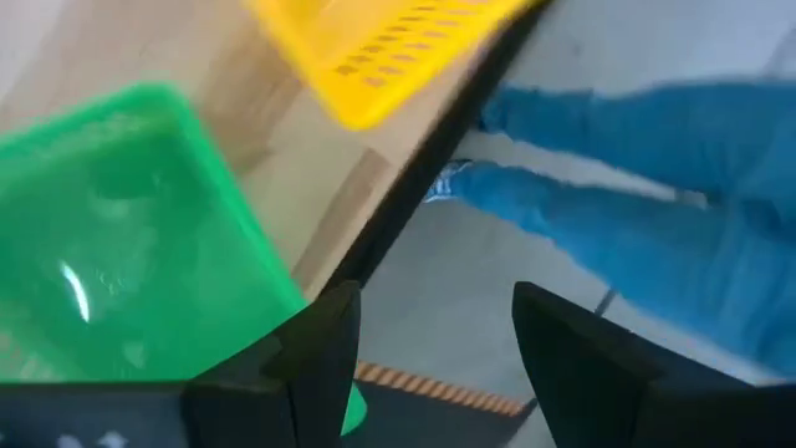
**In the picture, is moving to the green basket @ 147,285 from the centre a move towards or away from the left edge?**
Towards.

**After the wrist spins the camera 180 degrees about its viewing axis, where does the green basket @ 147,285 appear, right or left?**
Right.

